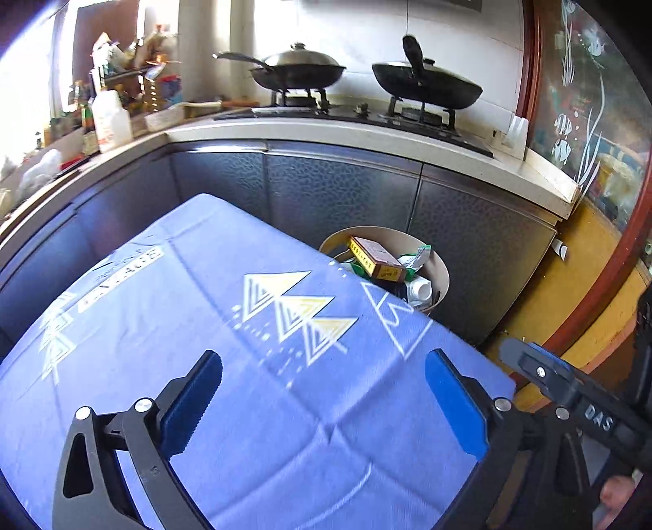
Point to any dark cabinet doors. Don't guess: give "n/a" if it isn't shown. (346, 192)
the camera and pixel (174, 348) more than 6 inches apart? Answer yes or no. yes
